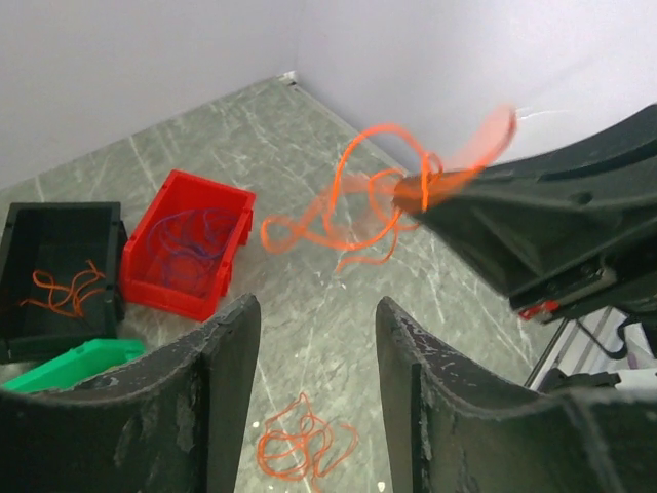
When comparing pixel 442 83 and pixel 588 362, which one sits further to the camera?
pixel 442 83

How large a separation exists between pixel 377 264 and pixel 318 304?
121 mm

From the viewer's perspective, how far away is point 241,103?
0.83 m

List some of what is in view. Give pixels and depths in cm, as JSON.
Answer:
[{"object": "black bin", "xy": [61, 212], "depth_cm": 54.2}]

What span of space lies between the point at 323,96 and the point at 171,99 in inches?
12.36

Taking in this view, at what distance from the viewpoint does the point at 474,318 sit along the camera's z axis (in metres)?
0.66

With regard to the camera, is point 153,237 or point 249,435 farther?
point 153,237

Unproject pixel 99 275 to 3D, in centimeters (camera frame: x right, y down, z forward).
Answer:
(-29.5, 3.8, 57.1)

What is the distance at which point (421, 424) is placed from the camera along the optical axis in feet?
0.25

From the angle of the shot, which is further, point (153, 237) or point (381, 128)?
point (381, 128)

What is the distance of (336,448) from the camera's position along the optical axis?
51.6 centimetres

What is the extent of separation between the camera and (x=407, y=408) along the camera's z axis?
3.46 inches

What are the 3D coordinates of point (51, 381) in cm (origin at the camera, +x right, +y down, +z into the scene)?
(-27.6, 13.5, 44.2)

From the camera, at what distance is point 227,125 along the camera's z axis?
79.3cm

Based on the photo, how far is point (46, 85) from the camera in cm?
58.3

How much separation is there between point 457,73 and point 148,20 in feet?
1.54

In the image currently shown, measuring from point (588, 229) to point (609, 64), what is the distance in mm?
493

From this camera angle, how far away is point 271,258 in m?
0.65
